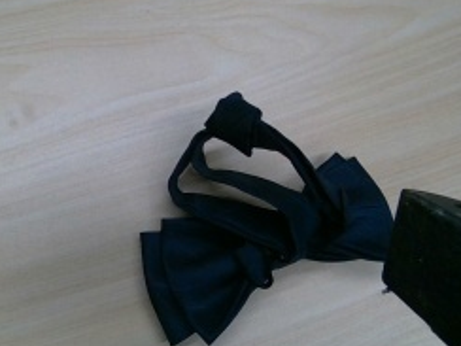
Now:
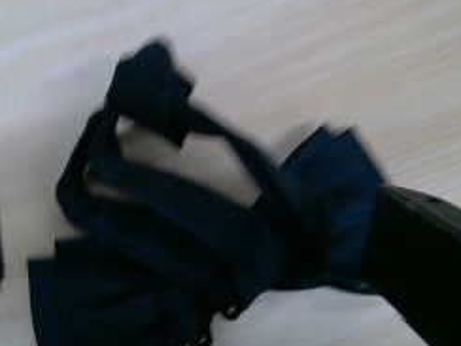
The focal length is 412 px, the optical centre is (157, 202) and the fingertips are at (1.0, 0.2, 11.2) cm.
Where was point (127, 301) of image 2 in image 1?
[212, 260]
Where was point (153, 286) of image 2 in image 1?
[230, 250]
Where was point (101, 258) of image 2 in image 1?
[193, 231]
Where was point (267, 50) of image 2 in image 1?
[295, 107]
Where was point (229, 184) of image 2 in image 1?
[282, 181]
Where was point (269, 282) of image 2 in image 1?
[307, 248]
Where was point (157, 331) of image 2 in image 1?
[234, 278]
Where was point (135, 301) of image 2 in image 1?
[217, 260]
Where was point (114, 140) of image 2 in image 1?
[203, 156]
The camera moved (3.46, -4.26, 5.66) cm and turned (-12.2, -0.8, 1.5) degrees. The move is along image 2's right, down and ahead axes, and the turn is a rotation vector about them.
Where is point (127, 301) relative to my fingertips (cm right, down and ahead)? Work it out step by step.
Match in image 1: (212, 260)
Lens distortion: small
Corrected for the turn = (212, 260) rotated by (12.2, 0.8, -1.5) degrees = (218, 170)
Parallax in y = 170 - 301 = -131 px
Pixels from centre = 170 - 202 = -32 px
Depth = (focal length * move down - pixels from centre * move ahead) / parallax = (412 * (-4.26) - (-32) * 5.66) / (-131) = (-1755.12 - (-181.12)) / (-131) = -1574 / (-131) = 12.0 cm
Right of the camera = (x - centre x) * depth / focal length = (127 - 157) * 12.0 / 412 = -0.9 cm
Down from the camera = (y - centre y) * depth / focal length = (301 - 202) * 12.0 / 412 = 2.9 cm
From the fingertips = (right, down, depth) - fingertips = (-0.9, 2.9, 12.0) - (1.0, 0.2, 11.2) = (-1.9, 2.7, 0.8) cm
Would the fingertips close on that exact spot? no
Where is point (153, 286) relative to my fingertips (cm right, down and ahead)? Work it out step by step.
Match in image 1: (230, 250)
Lens distortion: small
Corrected for the turn = (230, 250) rotated by (12.2, 0.8, -1.5) degrees = (236, 160)
Parallax in y = 160 - 286 = -126 px
Pixels from centre = 160 - 202 = -42 px
Depth = (focal length * move down - pixels from centre * move ahead) / parallax = (412 * (-4.26) - (-42) * 5.66) / (-126) = (-1755.12 - (-237.72)) / (-126) = -1517.4 / (-126) = 12.0 cm
Right of the camera = (x - centre x) * depth / focal length = (153 - 157) * 12.0 / 412 = -0.1 cm
Down from the camera = (y - centre y) * depth / focal length = (286 - 202) * 12.0 / 412 = 2.4 cm
From the fingertips = (right, down, depth) - fingertips = (-0.1, 2.4, 12.0) - (1.0, 0.2, 11.2) = (-1.1, 2.2, 0.8) cm
Would the fingertips close on that exact spot? no
